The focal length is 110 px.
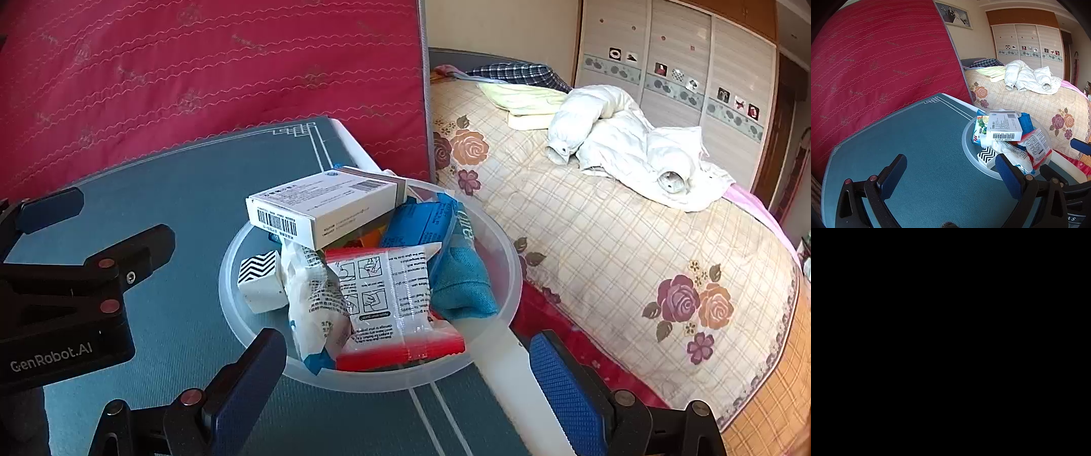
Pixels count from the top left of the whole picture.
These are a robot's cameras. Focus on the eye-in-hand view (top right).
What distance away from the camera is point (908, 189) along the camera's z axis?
0.615 feet

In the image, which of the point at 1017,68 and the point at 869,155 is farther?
the point at 1017,68

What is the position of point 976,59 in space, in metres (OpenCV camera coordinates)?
(0.521, -1.327, 1.903)

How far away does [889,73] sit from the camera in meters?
0.542

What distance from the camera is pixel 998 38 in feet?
7.875

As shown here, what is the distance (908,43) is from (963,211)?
34.44 inches

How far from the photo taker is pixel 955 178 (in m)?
0.200

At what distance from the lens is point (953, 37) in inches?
65.73

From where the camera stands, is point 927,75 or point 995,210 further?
point 927,75

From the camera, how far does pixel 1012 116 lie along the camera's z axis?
0.659 feet

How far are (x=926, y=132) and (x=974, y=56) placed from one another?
254.5 centimetres

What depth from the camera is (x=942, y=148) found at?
273 mm

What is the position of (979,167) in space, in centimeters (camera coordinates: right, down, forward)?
(5.0, 7.8, 17.6)

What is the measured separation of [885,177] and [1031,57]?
3738 mm

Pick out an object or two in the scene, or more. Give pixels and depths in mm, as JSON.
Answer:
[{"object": "red mattress", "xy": [880, 52], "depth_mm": 470}]

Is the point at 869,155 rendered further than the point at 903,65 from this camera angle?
No

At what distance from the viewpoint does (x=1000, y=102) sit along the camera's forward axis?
0.893m

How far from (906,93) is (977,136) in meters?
0.548
